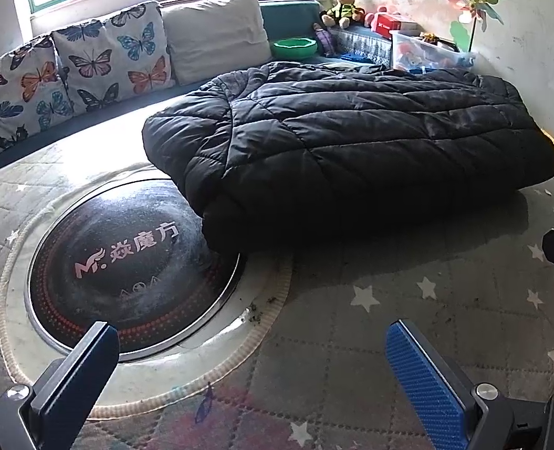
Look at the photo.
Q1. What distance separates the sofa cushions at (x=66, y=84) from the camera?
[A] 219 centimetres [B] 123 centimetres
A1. B

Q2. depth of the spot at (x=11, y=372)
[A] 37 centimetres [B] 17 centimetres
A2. B

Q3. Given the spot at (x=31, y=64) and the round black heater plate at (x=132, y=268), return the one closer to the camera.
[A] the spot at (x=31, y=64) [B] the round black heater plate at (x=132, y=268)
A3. B

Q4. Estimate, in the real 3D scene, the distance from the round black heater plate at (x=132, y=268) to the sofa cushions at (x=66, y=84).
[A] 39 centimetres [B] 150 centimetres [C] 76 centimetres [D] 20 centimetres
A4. B

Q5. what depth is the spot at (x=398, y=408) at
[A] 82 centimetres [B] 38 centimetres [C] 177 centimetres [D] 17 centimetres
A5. D

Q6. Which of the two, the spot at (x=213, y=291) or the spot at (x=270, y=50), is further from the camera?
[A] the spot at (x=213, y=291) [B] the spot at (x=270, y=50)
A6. B

